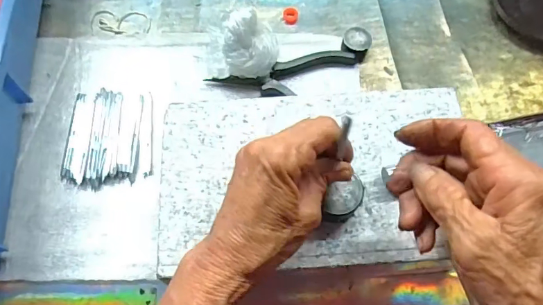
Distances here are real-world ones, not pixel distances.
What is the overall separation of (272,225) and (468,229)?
0.321 feet

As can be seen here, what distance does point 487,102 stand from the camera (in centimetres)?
44.5

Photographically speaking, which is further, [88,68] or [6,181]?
[88,68]

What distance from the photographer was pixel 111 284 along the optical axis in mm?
363

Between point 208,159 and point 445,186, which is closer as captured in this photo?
point 445,186

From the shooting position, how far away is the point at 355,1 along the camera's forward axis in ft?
1.641

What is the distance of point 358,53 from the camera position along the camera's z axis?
0.456 m

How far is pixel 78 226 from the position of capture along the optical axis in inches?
14.98

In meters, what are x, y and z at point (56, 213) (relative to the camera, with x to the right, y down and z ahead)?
(-0.198, 0.056, 0.383)

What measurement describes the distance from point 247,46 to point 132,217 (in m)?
0.195

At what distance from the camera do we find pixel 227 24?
39.9cm

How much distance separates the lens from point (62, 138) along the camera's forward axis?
414mm

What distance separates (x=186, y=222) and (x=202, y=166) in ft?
0.148

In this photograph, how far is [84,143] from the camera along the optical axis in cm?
40.7

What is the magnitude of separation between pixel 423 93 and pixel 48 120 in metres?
0.364

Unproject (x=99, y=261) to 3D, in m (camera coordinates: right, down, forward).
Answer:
(-0.152, 0.096, 0.369)

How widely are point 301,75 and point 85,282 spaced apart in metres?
0.290

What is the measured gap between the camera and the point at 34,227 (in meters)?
0.377

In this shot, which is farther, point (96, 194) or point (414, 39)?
point (414, 39)

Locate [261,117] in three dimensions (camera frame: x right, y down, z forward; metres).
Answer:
(-0.009, -0.029, 0.342)

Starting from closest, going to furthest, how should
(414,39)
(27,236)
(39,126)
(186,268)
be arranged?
(186,268) → (27,236) → (39,126) → (414,39)

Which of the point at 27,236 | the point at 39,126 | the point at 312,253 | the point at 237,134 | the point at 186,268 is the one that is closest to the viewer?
the point at 186,268

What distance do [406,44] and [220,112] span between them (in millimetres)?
248
